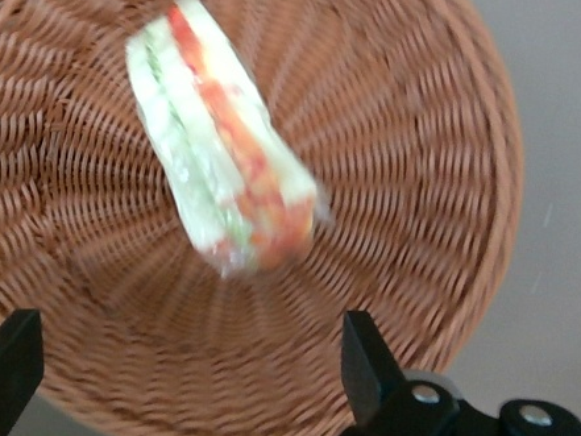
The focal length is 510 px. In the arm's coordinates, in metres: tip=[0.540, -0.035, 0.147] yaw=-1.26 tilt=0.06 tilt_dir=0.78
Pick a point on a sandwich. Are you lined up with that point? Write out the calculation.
Sandwich: pixel (219, 152)
Where the gripper would land: (219, 212)
Gap right in the image ≈ 0.007 m
Gap up in the image ≈ 0.051 m
Image right, in the arm's axes = (cos(yaw), sin(yaw)) = (cos(-1.26), sin(-1.26)) = (0.306, -0.952)
Image up, in the arm's axes = (-sin(yaw), cos(yaw)) = (0.952, 0.306)
Move = gap right × image right + gap up × image up = 0.007 × (0.306, -0.952) + 0.051 × (0.952, 0.306) = (0.051, 0.009) m
Goal = tip + move = (0.540, -0.035) + (0.051, 0.009) = (0.591, -0.026) m
Length of the move = √(0.051² + 0.009²) = 0.052 m
Lined up (within 0.02 m)? 0.052 ≥ 0.02, so no
